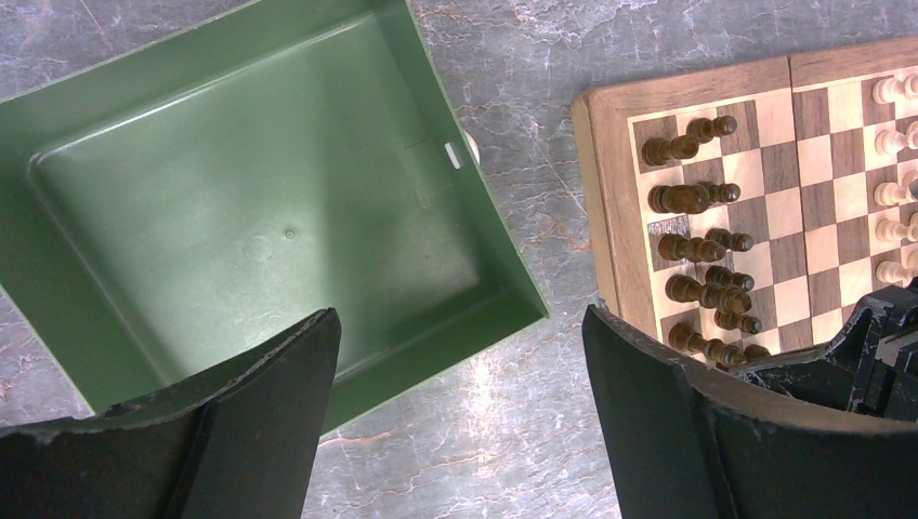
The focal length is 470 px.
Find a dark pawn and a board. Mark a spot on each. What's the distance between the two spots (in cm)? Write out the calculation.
Dark pawn: at (696, 249), depth ~ 27.4 cm
Board: at (798, 161), depth ~ 30.6 cm
Difference in the image plane ~ 10.2 cm
Depth difference = 30.6 - 27.4 = 3.2 cm
Total distance = sqrt(difference in the image plane**2 + depth difference**2) = sqrt(10.2**2 + 3.2**2) = 10.7 cm
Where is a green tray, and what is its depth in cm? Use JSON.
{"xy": [244, 188], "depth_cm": 24.9}
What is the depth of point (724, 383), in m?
0.087
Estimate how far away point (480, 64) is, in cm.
27.3
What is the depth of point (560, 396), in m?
0.311
